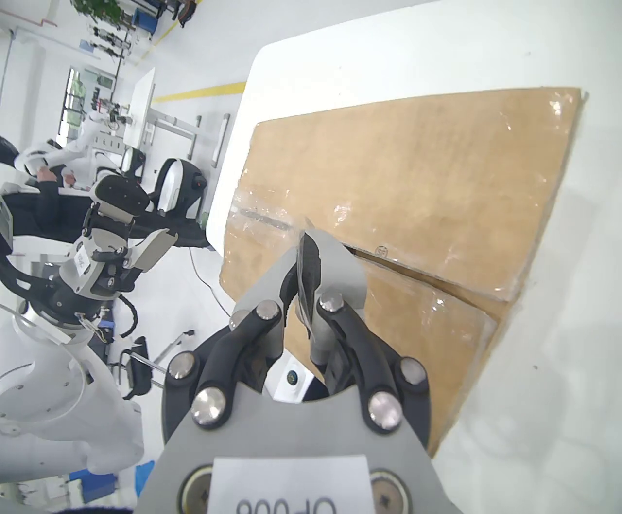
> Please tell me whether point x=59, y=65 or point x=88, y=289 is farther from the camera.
Point x=59, y=65
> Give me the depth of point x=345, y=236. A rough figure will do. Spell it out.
One hundred ninety-three millimetres
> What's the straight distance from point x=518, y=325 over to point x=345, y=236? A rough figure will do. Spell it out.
Two hundred sixteen millimetres
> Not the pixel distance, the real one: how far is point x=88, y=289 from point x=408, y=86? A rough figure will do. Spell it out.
Four hundred seventy-one millimetres
